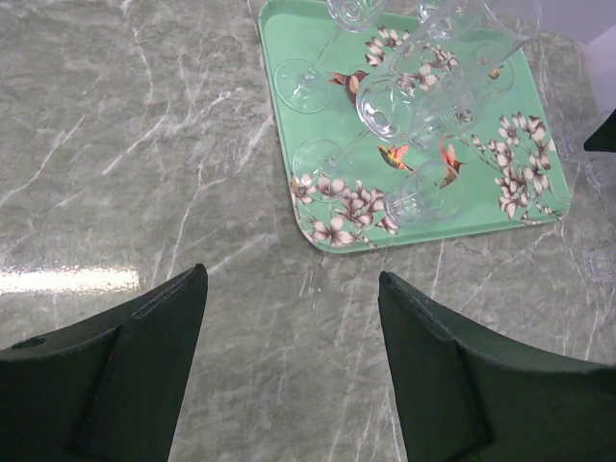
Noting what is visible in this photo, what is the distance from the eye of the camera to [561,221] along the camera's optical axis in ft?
1.857

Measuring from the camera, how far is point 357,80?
465 mm

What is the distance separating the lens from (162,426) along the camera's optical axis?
10.8 cm

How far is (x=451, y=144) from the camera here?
1.654ft

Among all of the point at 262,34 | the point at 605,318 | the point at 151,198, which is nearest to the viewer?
the point at 151,198

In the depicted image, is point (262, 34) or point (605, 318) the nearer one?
point (262, 34)

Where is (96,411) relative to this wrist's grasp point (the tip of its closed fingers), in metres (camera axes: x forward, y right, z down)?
(-0.075, -0.036, 0.018)

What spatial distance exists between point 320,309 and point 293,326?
3.4 centimetres

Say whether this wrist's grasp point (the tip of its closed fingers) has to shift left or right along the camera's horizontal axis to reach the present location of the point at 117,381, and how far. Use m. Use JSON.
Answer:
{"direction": "left", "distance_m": 0.036}

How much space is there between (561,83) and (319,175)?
53.6cm

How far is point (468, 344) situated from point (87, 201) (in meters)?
0.335

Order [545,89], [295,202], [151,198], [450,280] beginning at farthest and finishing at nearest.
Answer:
[545,89]
[450,280]
[295,202]
[151,198]

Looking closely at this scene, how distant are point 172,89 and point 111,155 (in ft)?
0.306

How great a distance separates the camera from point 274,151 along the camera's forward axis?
0.404m

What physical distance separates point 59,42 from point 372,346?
0.422 metres

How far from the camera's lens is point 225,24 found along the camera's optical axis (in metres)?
0.416

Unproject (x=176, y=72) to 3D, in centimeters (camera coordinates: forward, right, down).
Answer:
(38.1, -13.2, -16.4)

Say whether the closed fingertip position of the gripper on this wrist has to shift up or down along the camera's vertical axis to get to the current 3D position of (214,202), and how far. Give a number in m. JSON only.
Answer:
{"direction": "up", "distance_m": 0.048}

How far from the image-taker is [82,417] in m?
0.070

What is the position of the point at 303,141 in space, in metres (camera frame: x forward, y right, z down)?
(0.416, -0.003, -0.102)

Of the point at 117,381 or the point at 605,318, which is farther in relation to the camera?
the point at 605,318

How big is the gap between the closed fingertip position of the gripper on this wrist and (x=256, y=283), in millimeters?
221

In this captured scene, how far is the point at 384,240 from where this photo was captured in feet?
1.397

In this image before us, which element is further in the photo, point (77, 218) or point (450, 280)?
point (450, 280)

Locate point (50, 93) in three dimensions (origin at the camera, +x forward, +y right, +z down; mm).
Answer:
(331, -228, -124)

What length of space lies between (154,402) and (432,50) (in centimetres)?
56.9

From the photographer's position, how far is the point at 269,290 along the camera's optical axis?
0.368 m
